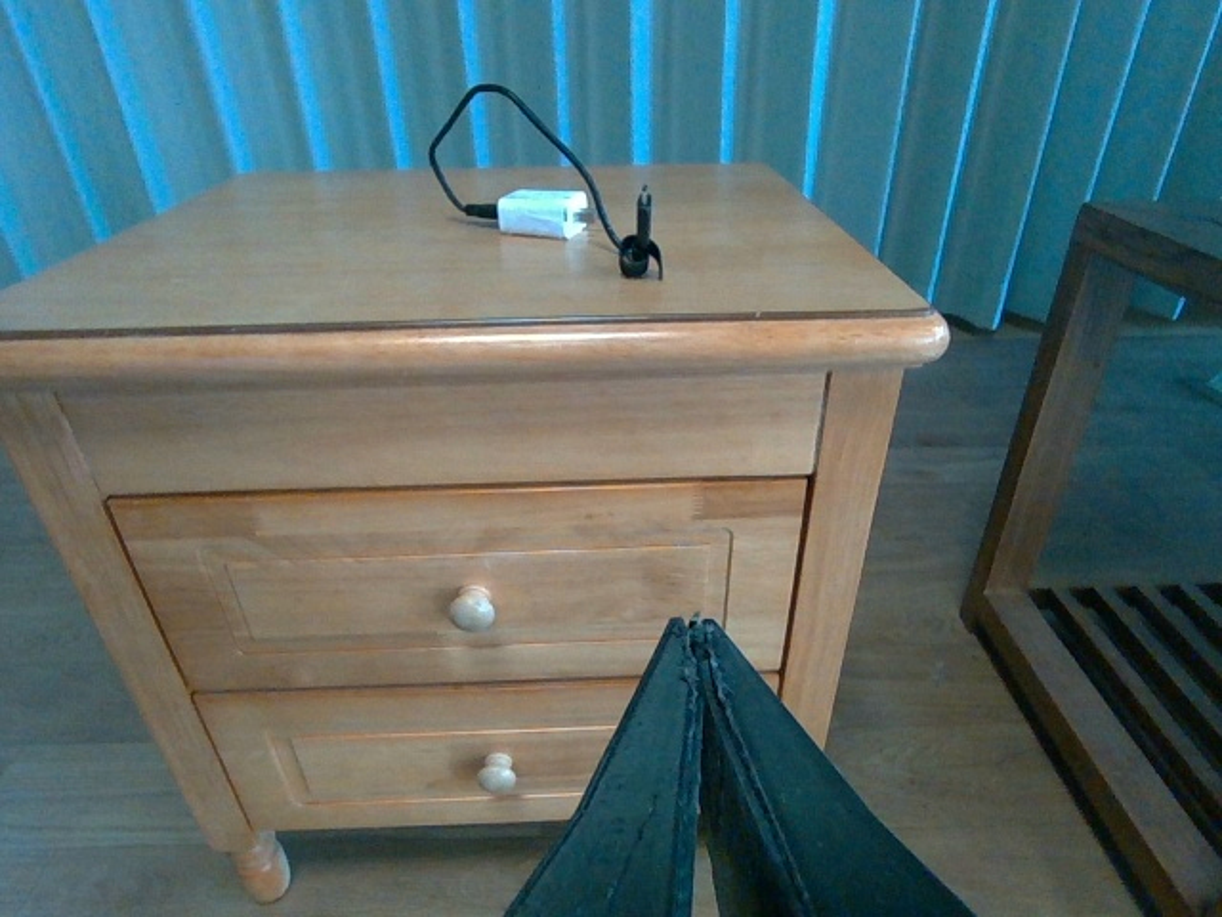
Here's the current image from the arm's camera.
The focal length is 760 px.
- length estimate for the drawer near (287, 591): 37.1 cm
